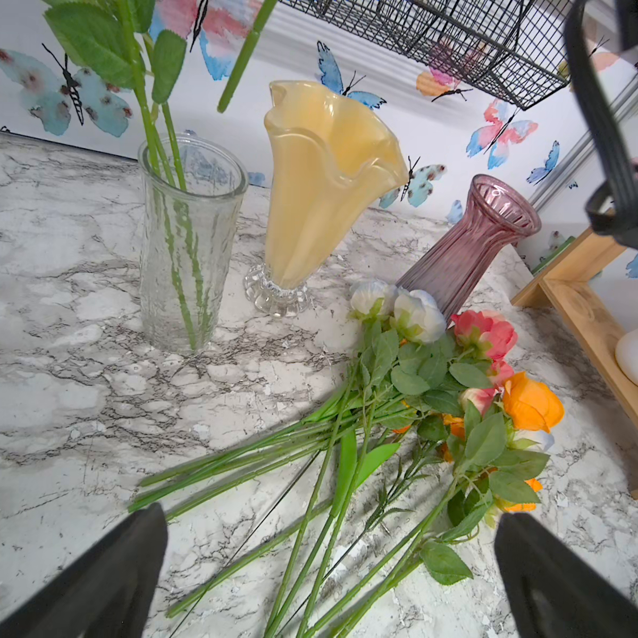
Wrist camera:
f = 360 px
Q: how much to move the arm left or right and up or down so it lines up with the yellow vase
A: left: 0.2 inches / up: 2.0 inches
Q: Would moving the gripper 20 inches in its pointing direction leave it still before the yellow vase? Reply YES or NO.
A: NO
